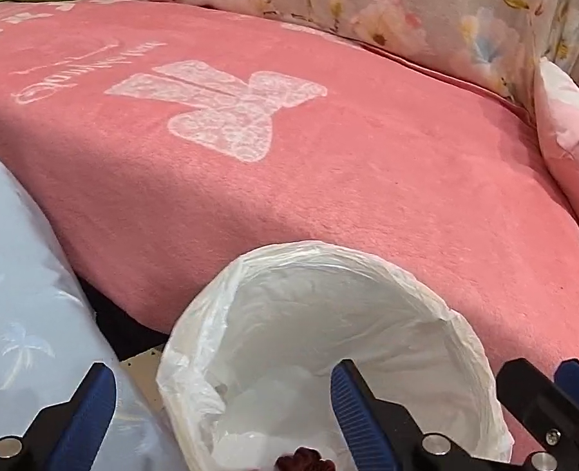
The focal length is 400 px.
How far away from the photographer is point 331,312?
358mm

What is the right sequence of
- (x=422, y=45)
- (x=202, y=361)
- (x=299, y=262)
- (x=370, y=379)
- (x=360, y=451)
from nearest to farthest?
(x=360, y=451) → (x=202, y=361) → (x=299, y=262) → (x=370, y=379) → (x=422, y=45)

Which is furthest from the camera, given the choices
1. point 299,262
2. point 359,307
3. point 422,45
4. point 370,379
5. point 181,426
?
point 422,45

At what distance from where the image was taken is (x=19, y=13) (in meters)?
0.644

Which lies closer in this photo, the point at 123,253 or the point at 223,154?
the point at 223,154

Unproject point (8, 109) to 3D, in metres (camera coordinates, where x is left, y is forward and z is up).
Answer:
(0.326, 0.368, 0.160)

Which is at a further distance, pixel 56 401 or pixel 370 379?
pixel 370 379

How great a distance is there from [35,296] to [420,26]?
86.7 centimetres

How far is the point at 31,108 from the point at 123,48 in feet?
0.770

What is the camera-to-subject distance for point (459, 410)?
28.3cm

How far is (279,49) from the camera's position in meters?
0.656

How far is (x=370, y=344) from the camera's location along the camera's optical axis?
365mm

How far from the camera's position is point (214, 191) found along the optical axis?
0.340 m

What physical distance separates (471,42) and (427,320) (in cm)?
70.9

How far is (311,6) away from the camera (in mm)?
820

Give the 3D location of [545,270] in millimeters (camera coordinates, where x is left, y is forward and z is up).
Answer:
(-290, 376, -33)

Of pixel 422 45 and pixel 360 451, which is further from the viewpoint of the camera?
pixel 422 45

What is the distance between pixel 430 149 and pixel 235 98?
0.850 ft

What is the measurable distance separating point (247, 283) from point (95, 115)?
0.800 ft

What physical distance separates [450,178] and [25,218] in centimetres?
46.2

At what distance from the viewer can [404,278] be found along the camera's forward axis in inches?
12.63

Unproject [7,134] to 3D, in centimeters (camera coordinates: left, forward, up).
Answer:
(33.7, 38.3, 13.2)

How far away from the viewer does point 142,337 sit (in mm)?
471
